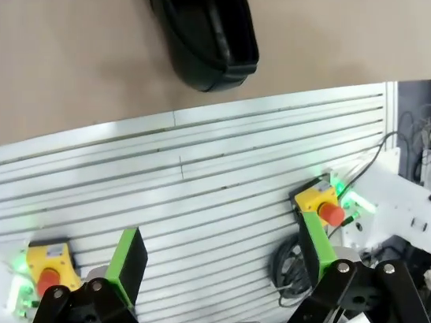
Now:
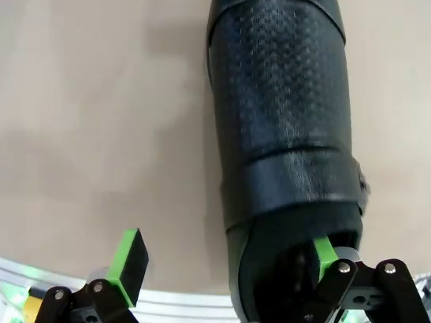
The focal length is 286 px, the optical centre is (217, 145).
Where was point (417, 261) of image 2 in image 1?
[349, 66]
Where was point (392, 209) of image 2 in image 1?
[290, 13]
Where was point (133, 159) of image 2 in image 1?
[85, 10]
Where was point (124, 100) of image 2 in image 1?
out of view
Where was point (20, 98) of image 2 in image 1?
[5, 0]
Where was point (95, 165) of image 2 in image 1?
[60, 22]
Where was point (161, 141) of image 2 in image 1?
out of view
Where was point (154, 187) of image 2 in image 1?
[102, 24]
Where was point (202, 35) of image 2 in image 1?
out of view
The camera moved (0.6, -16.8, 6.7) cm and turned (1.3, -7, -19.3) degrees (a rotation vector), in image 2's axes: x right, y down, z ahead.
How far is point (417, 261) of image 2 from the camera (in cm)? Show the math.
In image 1: (349, 66)
Lens distortion: too large to triangulate
Depth ≈ 26.3 cm
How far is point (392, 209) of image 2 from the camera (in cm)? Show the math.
In image 1: (290, 13)
Lens distortion: too large to triangulate
Depth ≈ 22.9 cm
